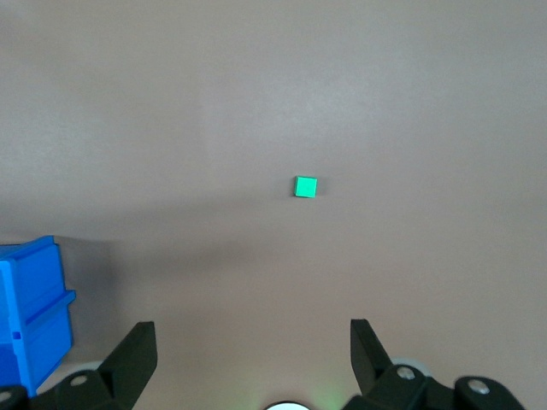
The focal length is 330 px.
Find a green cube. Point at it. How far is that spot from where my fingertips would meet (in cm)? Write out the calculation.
Where the fingertips would meet: pixel (253, 326), depth ≈ 16.4 cm
Green cube: pixel (304, 184), depth ≈ 60.9 cm
Ahead = object depth - fingertip depth = 60.9 - 16.4 = 44.5 cm
Right of the fingertips ≈ 6.4 cm
Down from the fingertips ≈ -10.1 cm
Total distance = sqrt(ahead^2 + right^2 + down^2) = sqrt(44.5^2 + 6.4^2 + (-10.1)^2) = 46.1 cm
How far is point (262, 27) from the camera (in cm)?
58.3
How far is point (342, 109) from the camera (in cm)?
61.4
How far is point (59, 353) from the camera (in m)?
0.614
